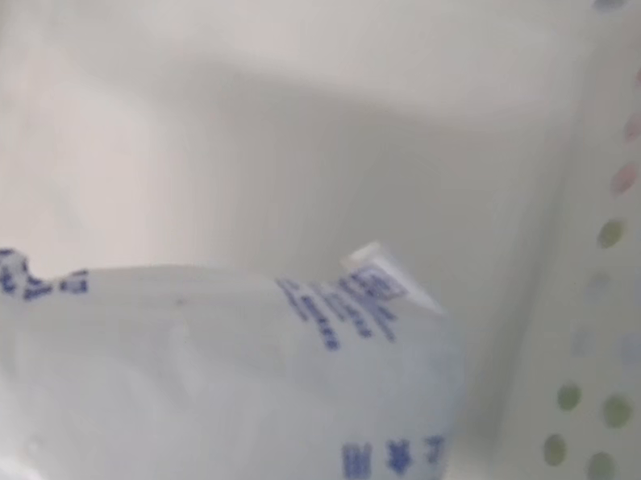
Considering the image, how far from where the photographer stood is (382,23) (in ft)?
0.606

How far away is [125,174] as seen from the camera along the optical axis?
16.3 cm

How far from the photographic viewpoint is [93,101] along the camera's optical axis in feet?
0.529

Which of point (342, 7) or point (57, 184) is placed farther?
point (342, 7)

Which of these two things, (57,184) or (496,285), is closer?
(57,184)

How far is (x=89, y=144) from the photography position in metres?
0.160

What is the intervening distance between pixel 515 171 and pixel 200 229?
0.098 meters

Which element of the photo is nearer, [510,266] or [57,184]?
[57,184]

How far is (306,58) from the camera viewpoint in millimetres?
179

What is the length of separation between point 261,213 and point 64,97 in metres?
0.072

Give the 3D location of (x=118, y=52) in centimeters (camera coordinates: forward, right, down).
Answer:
(16.4, -6.3, -5.6)

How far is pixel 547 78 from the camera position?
0.196m

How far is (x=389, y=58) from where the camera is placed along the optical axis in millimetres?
185

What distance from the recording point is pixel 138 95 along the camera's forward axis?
165mm

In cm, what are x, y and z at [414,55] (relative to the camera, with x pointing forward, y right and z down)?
(18.7, 2.6, -5.3)

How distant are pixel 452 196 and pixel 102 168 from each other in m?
0.109

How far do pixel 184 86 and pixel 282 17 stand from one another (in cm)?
3.7
